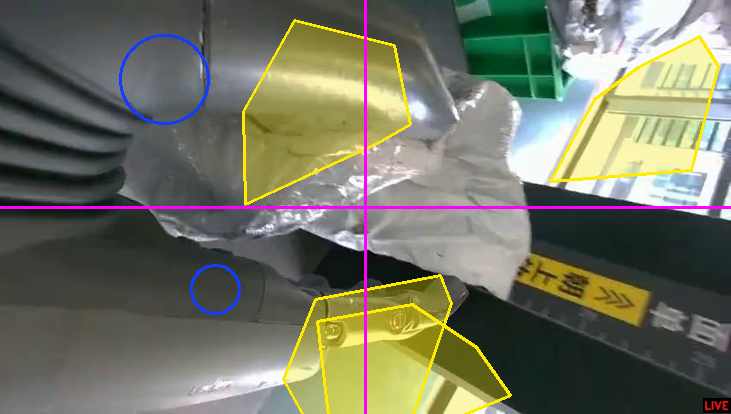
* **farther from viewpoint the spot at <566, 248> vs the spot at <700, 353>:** the spot at <566, 248>
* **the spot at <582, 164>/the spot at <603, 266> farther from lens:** the spot at <582, 164>
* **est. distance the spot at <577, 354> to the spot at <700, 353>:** 5.2 centimeters
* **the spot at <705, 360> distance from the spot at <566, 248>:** 8.2 centimeters
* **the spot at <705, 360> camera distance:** 17.5 centimeters
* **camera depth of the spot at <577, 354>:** 19.8 centimeters
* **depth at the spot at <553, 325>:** 21.1 centimeters
